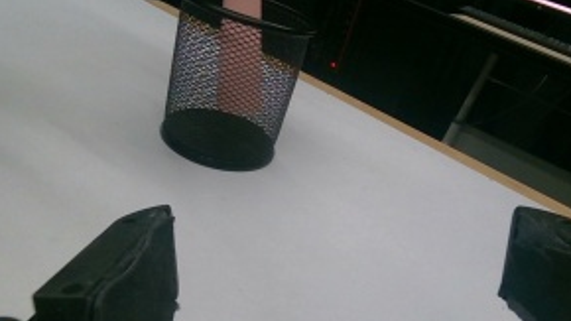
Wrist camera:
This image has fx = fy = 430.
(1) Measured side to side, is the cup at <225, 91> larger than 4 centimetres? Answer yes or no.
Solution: yes
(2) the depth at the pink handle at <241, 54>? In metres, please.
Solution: 0.247 metres
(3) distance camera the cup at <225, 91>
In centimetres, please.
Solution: 25.9 centimetres
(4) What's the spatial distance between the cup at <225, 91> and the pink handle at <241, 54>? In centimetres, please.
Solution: 2.5 centimetres
